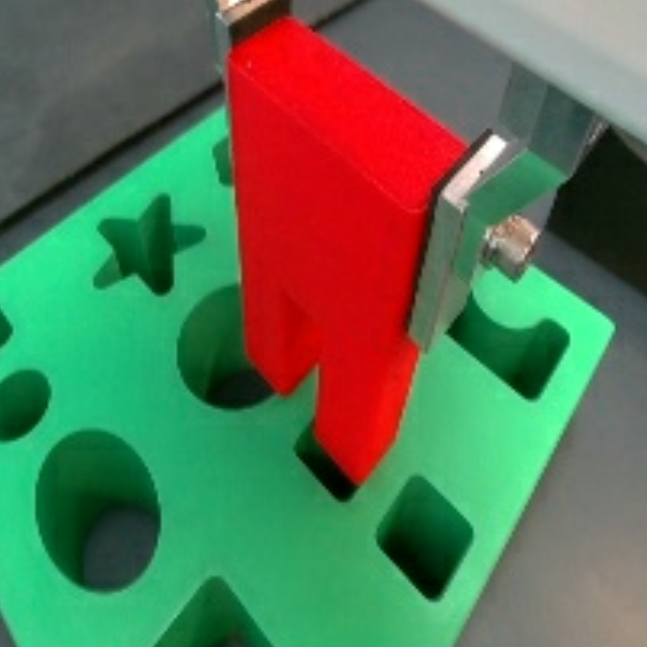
### Farther one, the spot at x=65, y=30 or the spot at x=188, y=416?
The spot at x=65, y=30.

### Which is closest to the camera between the spot at x=609, y=281 and the spot at x=432, y=458?
The spot at x=432, y=458.

### Determine the distance from the spot at x=638, y=613 to the spot at x=420, y=65. Report lengths in millimetres.
342 millimeters.

### how far between the spot at x=432, y=458 and the spot at x=609, y=281
Report lengths in millimetres.
185 millimeters.

### How much distance separates the camera from the spot at x=420, y=65 (millimetres)?
434 millimeters.

### Less than 380 millimeters from the camera: is that where the spot at x=638, y=613 is?
Yes.

### Not the pixel distance, the real one: how far is the spot at x=188, y=416 from the spot at x=65, y=30 (millimetres)?
249 millimeters.

### Need depth of the spot at x=622, y=62 from the camera. Report lengths in millimetres.
64 millimeters.

